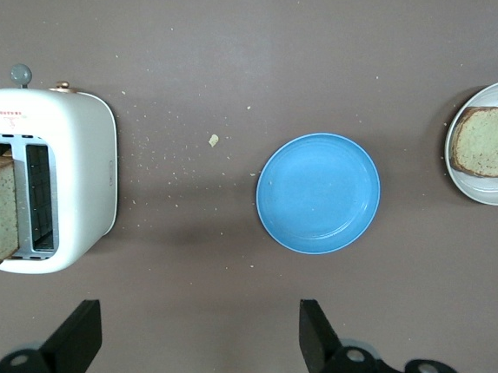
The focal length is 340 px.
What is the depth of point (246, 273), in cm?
58.5
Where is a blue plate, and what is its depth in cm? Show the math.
Pixel: (319, 184)
Opposite edges: (274, 238), (362, 149)
Size in pixels = sqrt((362 - 274)^2 + (238 - 149)^2) = 125 px
True size: about 19.8 cm
Distance = focal length * true size / size in pixels = 340 * 19.8 / 125 = 53.9 cm
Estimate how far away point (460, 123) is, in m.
0.519
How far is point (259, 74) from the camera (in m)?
0.521
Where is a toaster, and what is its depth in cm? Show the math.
Pixel: (58, 130)
Opposite edges: (40, 89), (40, 272)
Size in pixels = 272 - 89 = 183 px
True size: about 21.6 cm
Distance = focal length * true size / size in pixels = 340 * 21.6 / 183 = 40.1 cm
